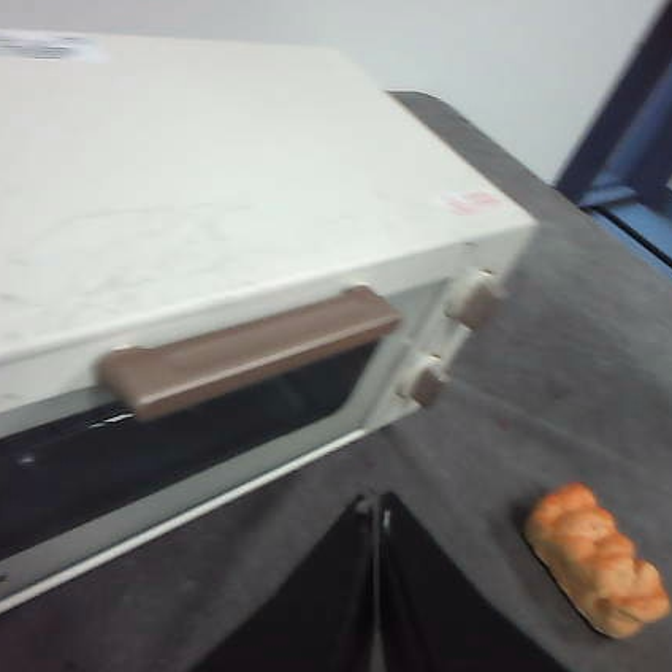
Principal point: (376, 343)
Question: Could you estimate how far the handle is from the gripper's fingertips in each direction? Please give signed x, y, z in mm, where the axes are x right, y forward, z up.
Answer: -75, 126, 16

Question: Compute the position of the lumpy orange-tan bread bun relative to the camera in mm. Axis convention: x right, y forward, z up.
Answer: 154, 466, -159

